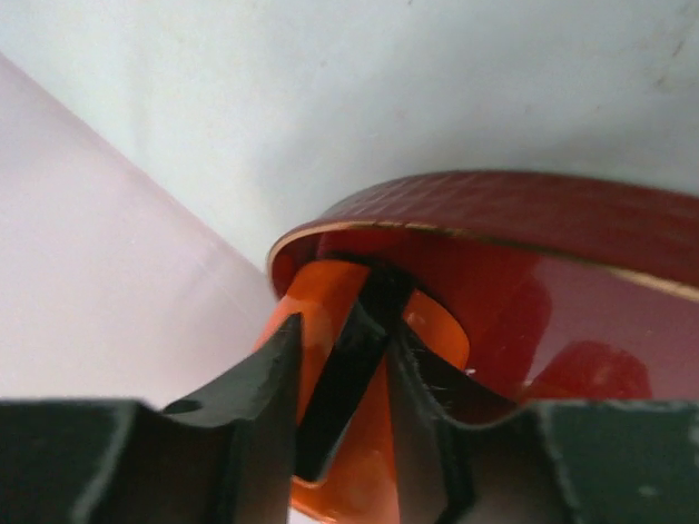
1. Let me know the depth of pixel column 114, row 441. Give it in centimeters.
3.3 cm
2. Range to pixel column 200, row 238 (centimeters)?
29.8 cm
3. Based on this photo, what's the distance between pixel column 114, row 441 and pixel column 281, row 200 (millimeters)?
156 mm
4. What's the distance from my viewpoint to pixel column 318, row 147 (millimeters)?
132 mm
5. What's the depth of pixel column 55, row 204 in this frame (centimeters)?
26.5 cm
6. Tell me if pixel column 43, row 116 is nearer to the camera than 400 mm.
Yes
